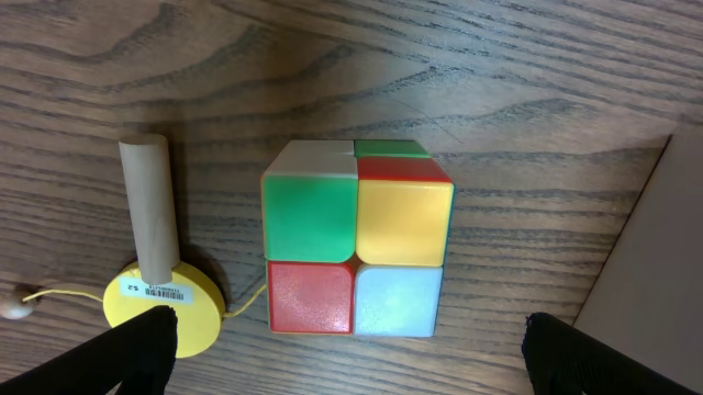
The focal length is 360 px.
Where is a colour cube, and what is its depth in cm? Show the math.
Position in the image: (357, 195)
Edge pixels: (265, 238), (446, 238)
Apparent size = 446 - 265 = 181 px
True size ~ 4.8 cm
Distance from the camera = focal length * true size / apparent size = 360 * 4.8 / 181 = 9.5 cm
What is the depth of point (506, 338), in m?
0.17
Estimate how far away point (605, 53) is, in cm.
12.5
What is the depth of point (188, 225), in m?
0.15
